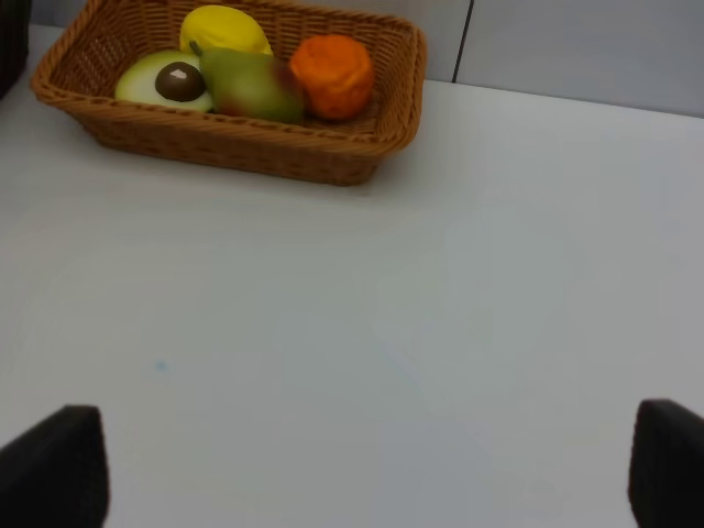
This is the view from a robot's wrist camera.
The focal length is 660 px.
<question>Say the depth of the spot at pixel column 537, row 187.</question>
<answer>23 inches.</answer>
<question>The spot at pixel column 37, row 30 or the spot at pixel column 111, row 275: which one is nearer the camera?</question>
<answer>The spot at pixel column 111, row 275.</answer>
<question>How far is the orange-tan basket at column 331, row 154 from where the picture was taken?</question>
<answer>19 inches.</answer>
